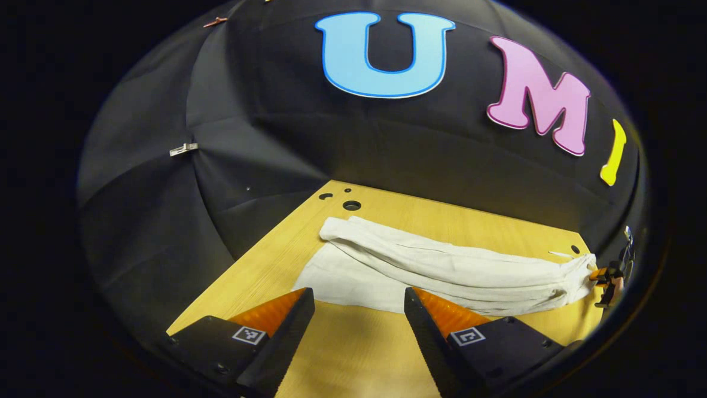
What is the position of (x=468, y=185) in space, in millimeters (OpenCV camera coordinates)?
(330, -46, 479)

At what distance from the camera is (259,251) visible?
1.257 ft

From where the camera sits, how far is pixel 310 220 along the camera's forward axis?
1.632ft

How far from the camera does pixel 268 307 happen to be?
100 mm

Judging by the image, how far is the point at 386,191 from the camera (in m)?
0.638

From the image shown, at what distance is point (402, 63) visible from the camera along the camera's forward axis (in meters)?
0.315

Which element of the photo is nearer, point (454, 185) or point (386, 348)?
point (386, 348)

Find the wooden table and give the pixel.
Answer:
(361, 357)

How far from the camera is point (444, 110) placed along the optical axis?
0.363 metres

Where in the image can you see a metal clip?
(183, 148)

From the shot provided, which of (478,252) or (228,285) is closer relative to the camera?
(228,285)

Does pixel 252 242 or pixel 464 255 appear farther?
pixel 252 242

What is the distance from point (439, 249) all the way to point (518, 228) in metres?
0.341

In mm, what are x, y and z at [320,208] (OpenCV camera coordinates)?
(-95, 31, 550)

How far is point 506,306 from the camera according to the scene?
0.707 feet

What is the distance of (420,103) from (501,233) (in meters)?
0.460

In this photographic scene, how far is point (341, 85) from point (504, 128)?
413 mm

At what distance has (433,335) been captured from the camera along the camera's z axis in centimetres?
7.2

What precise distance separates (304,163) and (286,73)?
352 millimetres
